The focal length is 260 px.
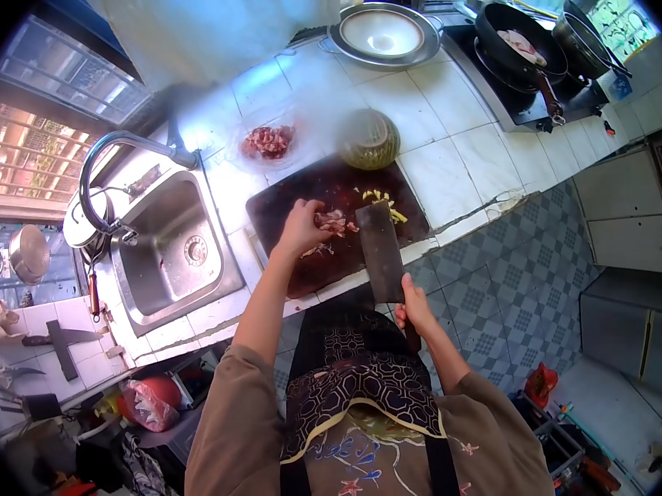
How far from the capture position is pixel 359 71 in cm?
56.0

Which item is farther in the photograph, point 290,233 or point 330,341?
point 330,341

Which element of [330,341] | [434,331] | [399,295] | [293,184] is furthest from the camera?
[330,341]

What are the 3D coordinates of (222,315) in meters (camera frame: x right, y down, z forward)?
(-0.280, 0.171, 0.599)

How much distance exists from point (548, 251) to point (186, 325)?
1.903m

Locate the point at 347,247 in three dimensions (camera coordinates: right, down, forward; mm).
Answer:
(34, -1, 545)

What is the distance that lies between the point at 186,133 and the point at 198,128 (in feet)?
0.139

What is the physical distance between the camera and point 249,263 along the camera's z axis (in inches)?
23.17

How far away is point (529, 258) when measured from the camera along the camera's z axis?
1.196 meters

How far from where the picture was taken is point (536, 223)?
116.3cm

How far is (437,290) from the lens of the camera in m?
1.263

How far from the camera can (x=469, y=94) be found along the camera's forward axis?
524mm

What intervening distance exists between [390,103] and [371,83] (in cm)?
8.0

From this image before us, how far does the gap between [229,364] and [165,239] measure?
2.412 feet

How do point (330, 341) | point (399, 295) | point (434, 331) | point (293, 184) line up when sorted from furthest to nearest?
point (330, 341) → point (293, 184) → point (399, 295) → point (434, 331)

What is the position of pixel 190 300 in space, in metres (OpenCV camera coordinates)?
(-0.393, 0.144, 0.621)

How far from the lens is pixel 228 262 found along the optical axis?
0.599m

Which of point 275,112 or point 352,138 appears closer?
point 352,138

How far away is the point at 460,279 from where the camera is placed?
4.100 feet

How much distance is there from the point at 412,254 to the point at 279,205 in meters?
0.320

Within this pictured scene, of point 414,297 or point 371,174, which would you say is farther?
point 371,174

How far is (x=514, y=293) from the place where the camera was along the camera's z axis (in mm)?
1214

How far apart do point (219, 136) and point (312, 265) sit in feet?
1.441
